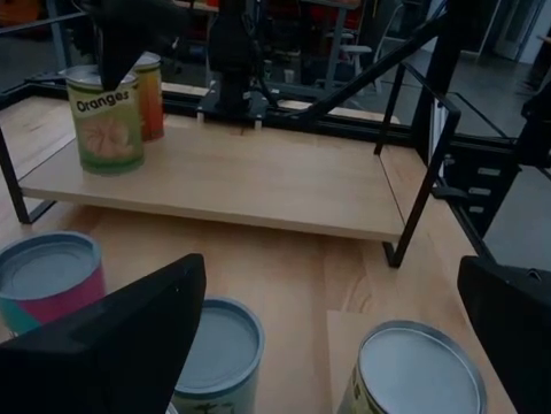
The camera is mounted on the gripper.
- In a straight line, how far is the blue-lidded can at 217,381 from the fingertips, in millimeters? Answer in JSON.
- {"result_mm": 103}
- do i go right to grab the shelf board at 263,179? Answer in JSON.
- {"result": false}
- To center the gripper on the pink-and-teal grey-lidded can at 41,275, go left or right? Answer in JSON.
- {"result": "left"}
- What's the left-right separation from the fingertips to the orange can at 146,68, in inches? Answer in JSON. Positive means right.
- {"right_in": -7.7}
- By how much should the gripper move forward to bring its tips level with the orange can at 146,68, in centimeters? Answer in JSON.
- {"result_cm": 36.2}
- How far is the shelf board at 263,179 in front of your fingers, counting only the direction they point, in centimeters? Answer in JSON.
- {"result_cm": 33.2}
